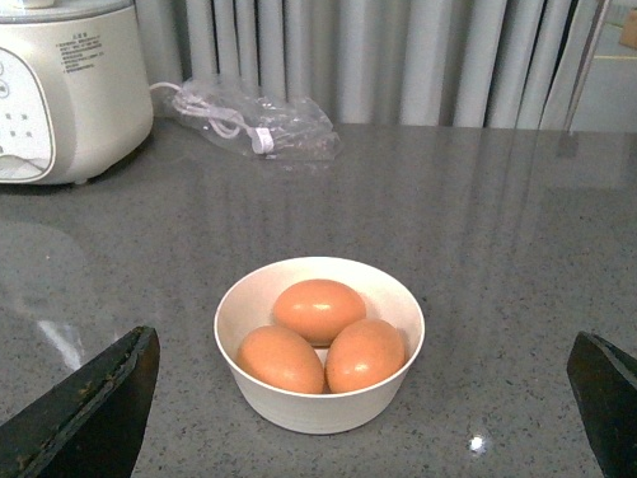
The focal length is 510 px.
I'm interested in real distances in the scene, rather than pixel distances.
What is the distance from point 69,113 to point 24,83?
45 mm

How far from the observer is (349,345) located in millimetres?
273

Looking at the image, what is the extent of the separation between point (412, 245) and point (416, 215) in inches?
2.29

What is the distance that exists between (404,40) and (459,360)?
519 millimetres

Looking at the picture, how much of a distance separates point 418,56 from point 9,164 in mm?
520

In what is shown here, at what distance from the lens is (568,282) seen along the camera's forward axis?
0.404 m

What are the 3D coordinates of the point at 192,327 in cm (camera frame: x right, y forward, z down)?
(-8.8, 35.3, 6.2)

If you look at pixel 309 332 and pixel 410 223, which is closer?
pixel 309 332

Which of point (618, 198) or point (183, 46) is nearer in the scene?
point (618, 198)

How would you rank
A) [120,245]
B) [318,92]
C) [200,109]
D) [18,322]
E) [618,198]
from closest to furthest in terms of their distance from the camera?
1. [18,322]
2. [120,245]
3. [618,198]
4. [200,109]
5. [318,92]

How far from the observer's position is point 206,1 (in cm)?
65.6

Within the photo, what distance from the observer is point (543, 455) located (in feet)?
0.880

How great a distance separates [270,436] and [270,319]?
0.258 feet

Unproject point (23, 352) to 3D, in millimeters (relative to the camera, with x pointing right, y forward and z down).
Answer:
(-194, 329, 75)

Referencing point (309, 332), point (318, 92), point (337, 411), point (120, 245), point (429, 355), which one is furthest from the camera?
point (318, 92)

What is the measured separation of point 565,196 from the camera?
0.541 metres

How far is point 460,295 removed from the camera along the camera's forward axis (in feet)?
1.276

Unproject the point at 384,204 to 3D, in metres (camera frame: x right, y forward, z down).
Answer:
(0.068, 0.522, -0.036)

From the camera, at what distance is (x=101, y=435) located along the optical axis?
0.258ft

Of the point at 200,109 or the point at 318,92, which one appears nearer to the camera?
the point at 200,109

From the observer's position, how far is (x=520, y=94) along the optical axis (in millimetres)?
715

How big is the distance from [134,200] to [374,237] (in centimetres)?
25.2

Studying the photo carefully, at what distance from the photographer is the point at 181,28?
700 mm
